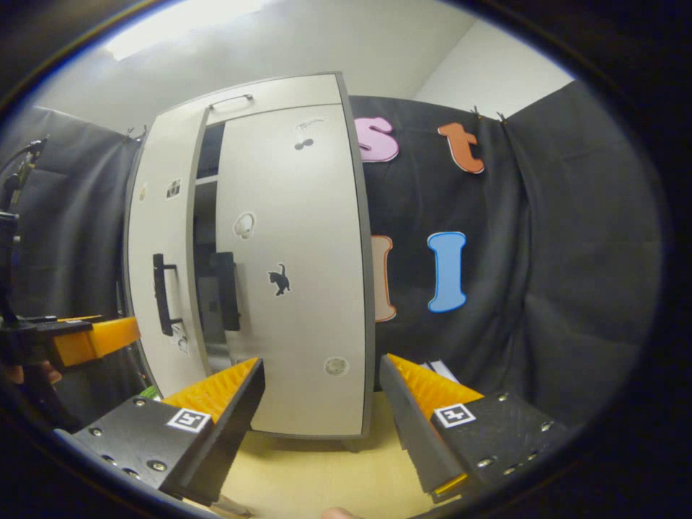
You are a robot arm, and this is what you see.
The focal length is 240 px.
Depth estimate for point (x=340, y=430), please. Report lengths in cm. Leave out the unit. 36.6
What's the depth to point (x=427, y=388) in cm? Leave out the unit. 10.0
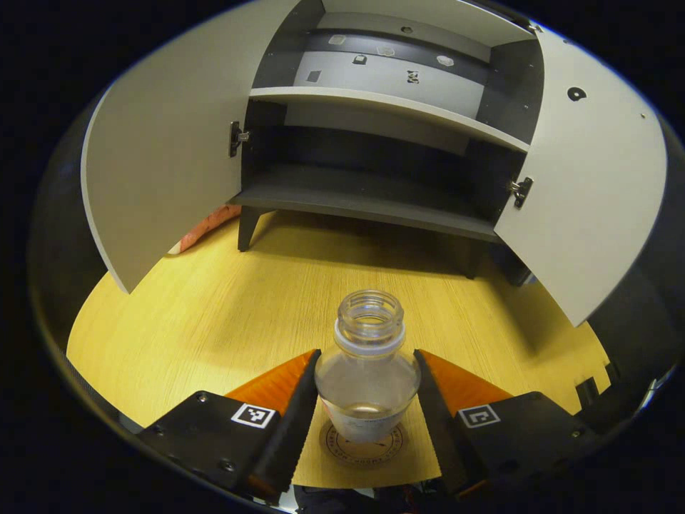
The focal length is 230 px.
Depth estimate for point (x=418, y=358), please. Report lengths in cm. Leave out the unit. 12.8
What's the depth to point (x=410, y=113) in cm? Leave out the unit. 29.5
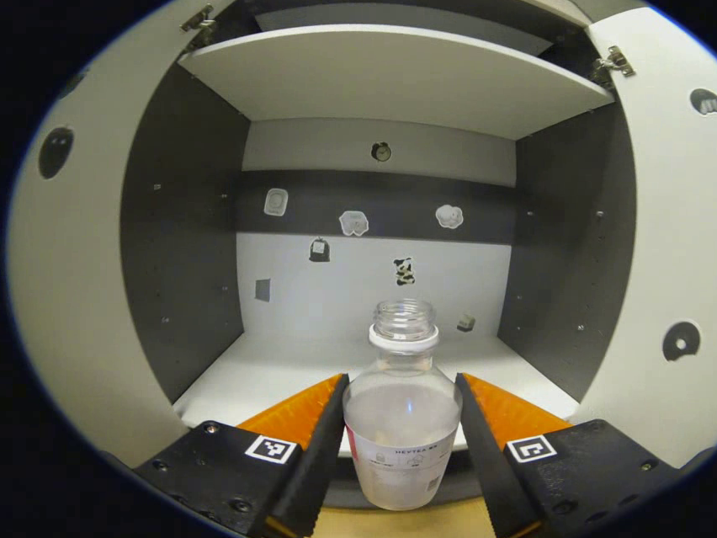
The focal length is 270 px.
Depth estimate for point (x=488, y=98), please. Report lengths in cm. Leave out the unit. 25.3
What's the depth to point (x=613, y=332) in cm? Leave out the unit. 17.5
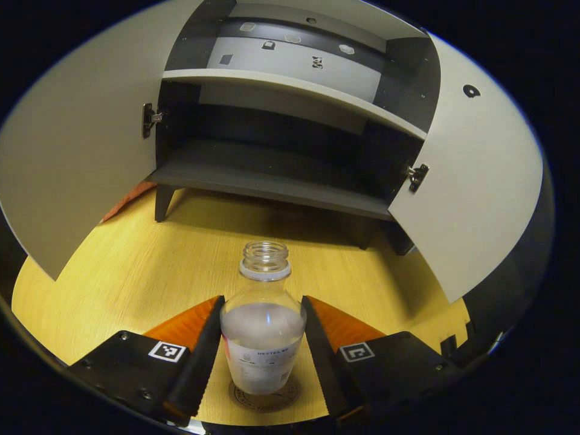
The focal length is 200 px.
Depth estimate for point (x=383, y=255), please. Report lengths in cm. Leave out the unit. 40.5
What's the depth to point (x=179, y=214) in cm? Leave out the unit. 34.7
